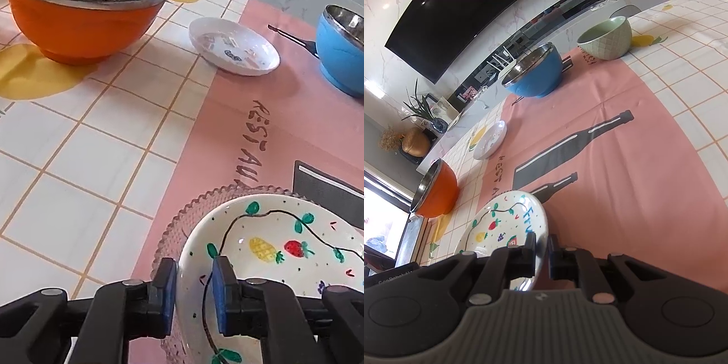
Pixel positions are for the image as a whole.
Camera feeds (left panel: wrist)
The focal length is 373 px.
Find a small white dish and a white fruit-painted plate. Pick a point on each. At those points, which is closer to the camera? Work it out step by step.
Small white dish: at (234, 44), depth ≈ 36.4 cm
White fruit-painted plate: at (289, 243), depth ≈ 19.9 cm
Comparison: 19.9 < 36.4
Closer: white fruit-painted plate
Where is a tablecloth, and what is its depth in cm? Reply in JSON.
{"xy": [23, 169], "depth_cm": 19.2}
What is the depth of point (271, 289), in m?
0.103
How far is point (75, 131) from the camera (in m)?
0.223
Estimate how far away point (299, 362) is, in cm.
6.3
